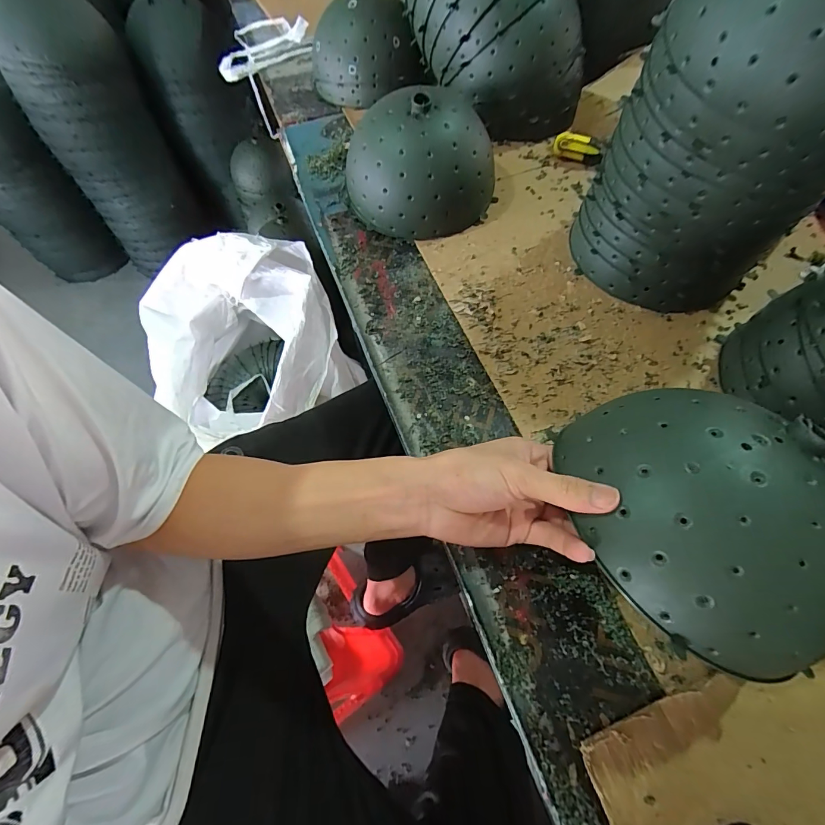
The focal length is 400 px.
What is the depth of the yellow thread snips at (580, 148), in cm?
59.1
